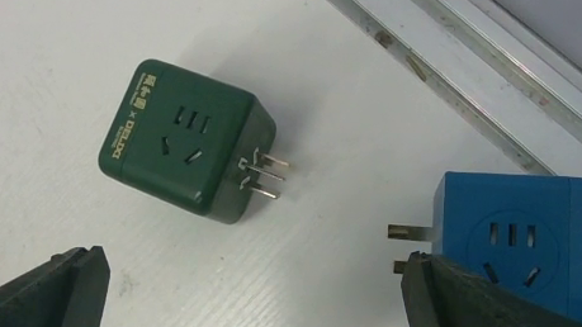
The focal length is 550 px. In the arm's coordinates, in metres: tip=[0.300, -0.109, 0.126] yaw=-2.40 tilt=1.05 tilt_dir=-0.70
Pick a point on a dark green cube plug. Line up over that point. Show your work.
Dark green cube plug: at (192, 133)
Spot straight below the gripper: (314, 271)
Offset right in the picture ≈ -0.044 m
Offset up in the picture ≈ 0.056 m
Picture right, in the arm's axes = (cos(yaw), sin(yaw)) = (cos(-2.40), sin(-2.40)) = (-0.737, -0.675)
Picture up, in the arm's axes = (-sin(yaw), cos(yaw)) = (0.675, -0.737)
Move = offset right × picture right + offset up × picture up = -0.044 × (-0.737, -0.675) + 0.056 × (0.675, -0.737) = (0.070, -0.012) m
Goal = tip + move = (0.300, -0.109) + (0.070, -0.012) = (0.370, -0.121) m
Length of the move = √(0.070² + (-0.012)²) = 0.071 m
Lined up to begin with (within 0.02 m)? 0.071 ≥ 0.02, so no
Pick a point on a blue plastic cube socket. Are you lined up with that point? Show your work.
Blue plastic cube socket: at (524, 226)
Spot straight below the gripper: (314, 271)
Offset right in the picture ≈ 0.084 m
Offset up in the picture ≈ 0.014 m
Picture right, in the arm's axes = (cos(yaw), sin(yaw)) = (cos(-2.40), sin(-2.40)) = (-0.737, -0.675)
Picture up, in the arm's axes = (-sin(yaw), cos(yaw)) = (0.675, -0.737)
Move = offset right × picture right + offset up × picture up = 0.084 × (-0.737, -0.675) + 0.014 × (0.675, -0.737) = (-0.052, -0.067) m
Goal = tip + move = (0.300, -0.109) + (-0.052, -0.067) = (0.248, -0.176) m
Length of the move = √((-0.052)² + (-0.067)²) = 0.085 m
Lined up (within 0.02 m)? 0.085 ≥ 0.02, so no
